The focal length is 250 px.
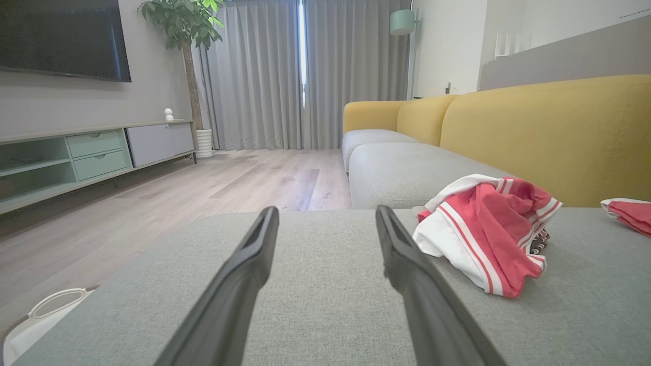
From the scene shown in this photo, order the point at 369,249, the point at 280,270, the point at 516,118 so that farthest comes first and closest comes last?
the point at 516,118 → the point at 369,249 → the point at 280,270

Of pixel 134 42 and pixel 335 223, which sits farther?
pixel 134 42

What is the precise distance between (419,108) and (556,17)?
0.956 metres

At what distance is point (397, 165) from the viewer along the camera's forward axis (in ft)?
3.128

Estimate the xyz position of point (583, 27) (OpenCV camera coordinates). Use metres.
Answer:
(1.339, -0.865, 1.187)

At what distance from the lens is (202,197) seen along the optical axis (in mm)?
1751

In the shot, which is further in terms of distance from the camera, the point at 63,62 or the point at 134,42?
the point at 134,42

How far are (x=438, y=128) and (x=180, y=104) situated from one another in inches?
119.28

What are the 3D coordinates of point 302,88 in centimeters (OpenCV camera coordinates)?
(-32.7, -152.0, 358.2)

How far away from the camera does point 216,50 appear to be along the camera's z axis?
3.483 meters

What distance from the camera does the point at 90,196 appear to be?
5.797ft

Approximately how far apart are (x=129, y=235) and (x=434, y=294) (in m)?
1.550

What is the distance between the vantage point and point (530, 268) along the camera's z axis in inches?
9.81

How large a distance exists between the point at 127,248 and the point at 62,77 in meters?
1.577

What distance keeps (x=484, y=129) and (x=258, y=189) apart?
148.6 cm

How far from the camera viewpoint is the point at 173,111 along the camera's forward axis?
2955 mm

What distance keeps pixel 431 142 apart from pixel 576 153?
112.4cm

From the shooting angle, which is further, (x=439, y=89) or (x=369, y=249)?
(x=439, y=89)

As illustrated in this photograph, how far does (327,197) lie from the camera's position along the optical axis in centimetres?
169.0

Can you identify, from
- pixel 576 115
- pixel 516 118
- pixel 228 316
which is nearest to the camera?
pixel 228 316

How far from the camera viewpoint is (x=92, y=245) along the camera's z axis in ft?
3.691

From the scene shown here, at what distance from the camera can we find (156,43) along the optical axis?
104.21 inches

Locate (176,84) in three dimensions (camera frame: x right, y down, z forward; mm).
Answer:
(-1828, -1349, 2999)
